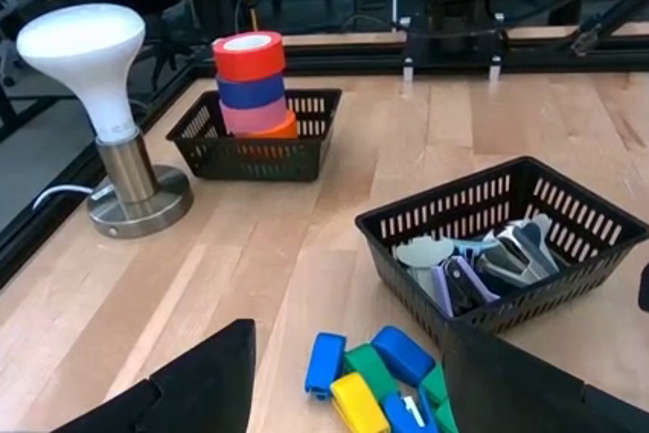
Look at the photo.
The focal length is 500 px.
Query: Should the operator aim the camera further right or left to frame the lamp located at (78,43) in the middle?
Result: left
Query: If a cloth were dragged sideways across the view toward the right, which would be the final one it met, the tape located at (247,52) or the lamp located at (78,43)?
Result: the tape
